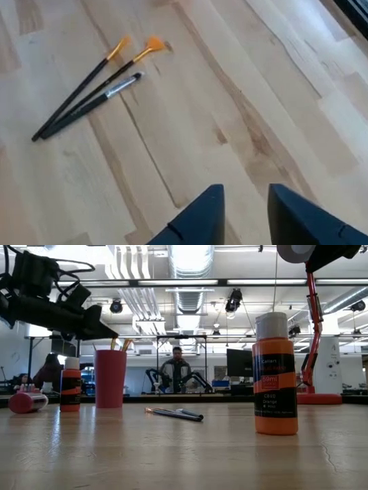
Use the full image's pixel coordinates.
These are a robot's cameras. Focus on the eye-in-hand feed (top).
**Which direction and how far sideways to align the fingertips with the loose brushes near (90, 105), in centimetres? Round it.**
Left 16 cm

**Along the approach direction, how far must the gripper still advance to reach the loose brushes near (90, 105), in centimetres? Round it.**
27 cm

